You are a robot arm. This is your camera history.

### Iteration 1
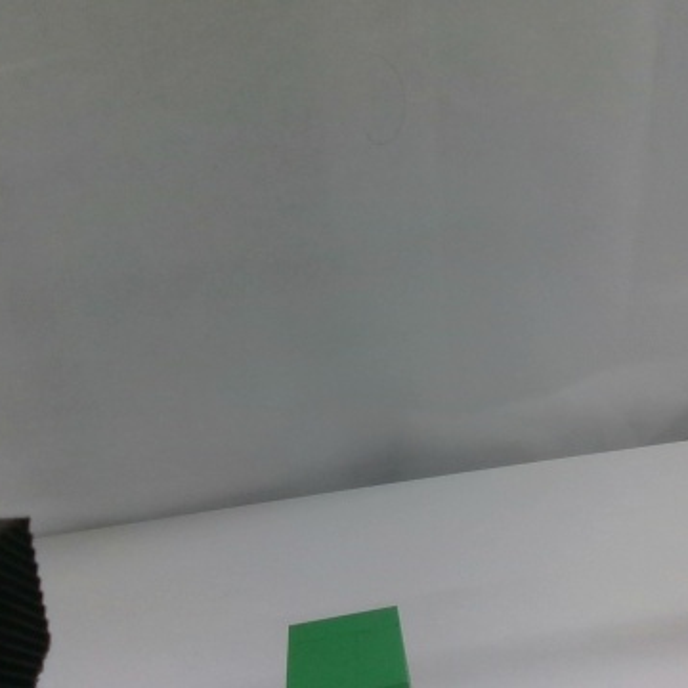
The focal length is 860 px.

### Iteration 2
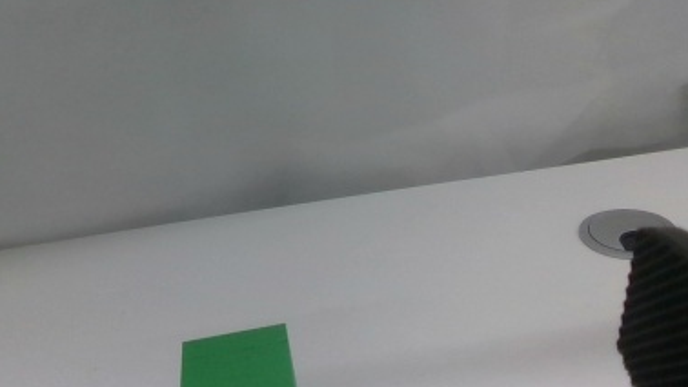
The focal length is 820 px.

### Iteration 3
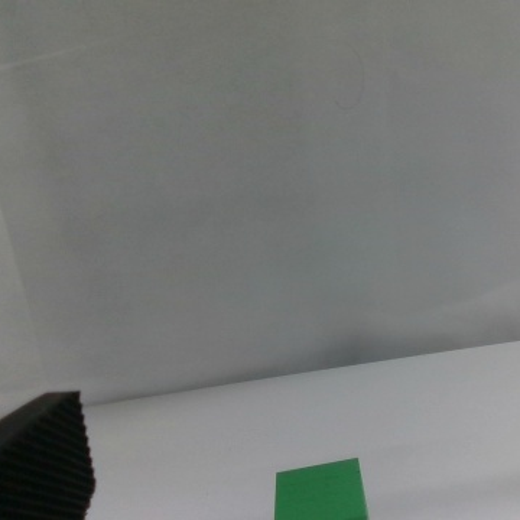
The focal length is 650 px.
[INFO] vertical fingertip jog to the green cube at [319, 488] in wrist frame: down: 182 mm
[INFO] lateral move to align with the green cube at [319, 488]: left: 15 mm
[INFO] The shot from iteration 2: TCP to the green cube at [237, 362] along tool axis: 212 mm
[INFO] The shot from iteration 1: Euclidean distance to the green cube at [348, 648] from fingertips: 278 mm
